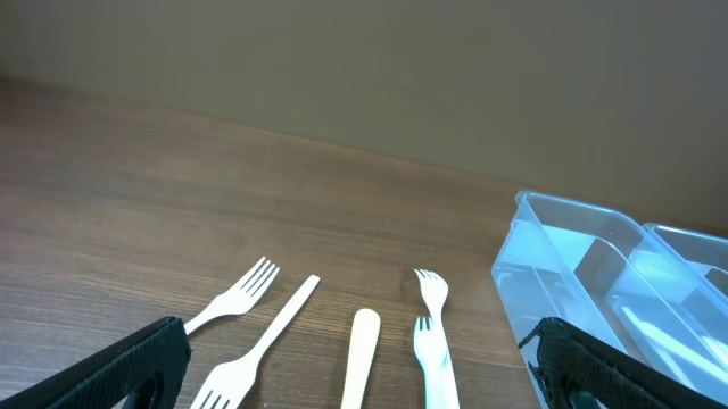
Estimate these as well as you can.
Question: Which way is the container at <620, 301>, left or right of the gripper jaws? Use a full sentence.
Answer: The lateral correction needed for the container at <620, 301> is to the right.

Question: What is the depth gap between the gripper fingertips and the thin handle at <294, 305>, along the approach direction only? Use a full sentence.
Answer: The gripper's remaining advance to be level with the thin handle at <294, 305> is 17.3 cm.

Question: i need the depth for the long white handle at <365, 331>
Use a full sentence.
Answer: The long white handle at <365, 331> is at a depth of 30.5 cm.

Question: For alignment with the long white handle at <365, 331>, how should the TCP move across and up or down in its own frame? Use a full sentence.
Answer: The sideways and vertical offset from the gripper's axis to the long white handle at <365, 331> is 0.1 cm to the right and 15.5 cm down.

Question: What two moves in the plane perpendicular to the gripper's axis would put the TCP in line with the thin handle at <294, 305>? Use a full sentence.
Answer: The sideways and vertical offset from the gripper's axis to the thin handle at <294, 305> is 6.0 cm to the left and 14.1 cm down.

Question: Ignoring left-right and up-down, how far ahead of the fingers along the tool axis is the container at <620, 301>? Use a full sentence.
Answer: To be level with the container at <620, 301>, the gripper must still advance 23.5 cm.

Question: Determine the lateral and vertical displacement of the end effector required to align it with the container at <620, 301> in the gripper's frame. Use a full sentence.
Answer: The sideways and vertical offset from the gripper's axis to the container at <620, 301> is 27.3 cm to the right and 19.1 cm down.

